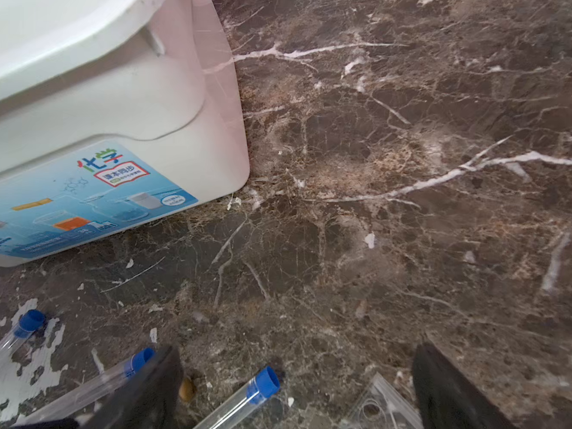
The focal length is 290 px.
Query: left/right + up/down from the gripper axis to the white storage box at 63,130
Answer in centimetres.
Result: 11.7 centimeters left, 4.9 centimeters up
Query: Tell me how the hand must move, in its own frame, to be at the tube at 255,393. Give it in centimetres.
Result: 2.4 centimeters left, 10.6 centimeters down, 5.3 centimeters forward
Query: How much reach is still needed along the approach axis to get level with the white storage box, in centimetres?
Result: Approx. 8.7 centimeters
